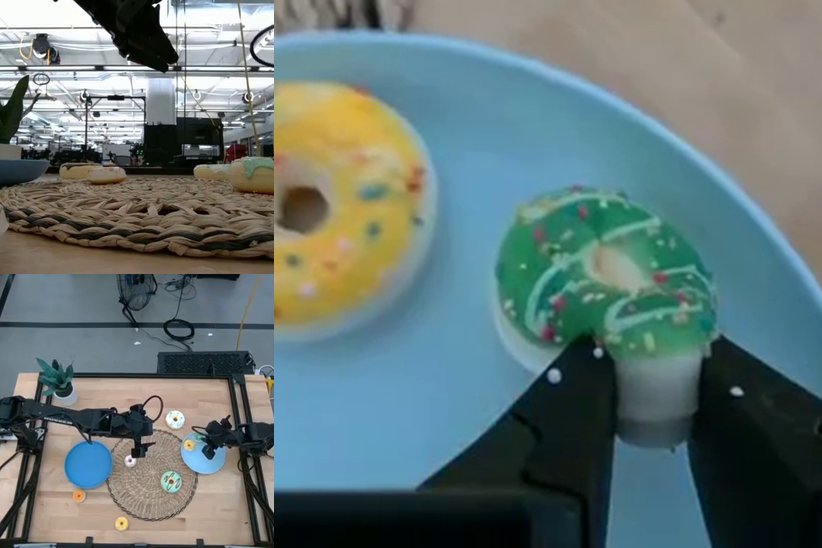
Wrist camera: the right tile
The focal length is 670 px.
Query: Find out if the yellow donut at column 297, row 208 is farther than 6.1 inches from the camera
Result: nope
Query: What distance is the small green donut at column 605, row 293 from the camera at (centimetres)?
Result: 10.0 centimetres
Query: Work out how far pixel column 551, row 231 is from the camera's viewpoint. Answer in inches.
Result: 4.2 inches
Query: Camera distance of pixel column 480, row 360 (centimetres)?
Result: 11.7 centimetres
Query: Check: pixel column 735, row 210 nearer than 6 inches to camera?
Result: yep
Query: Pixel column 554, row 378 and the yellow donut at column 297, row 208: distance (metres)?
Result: 0.061 metres
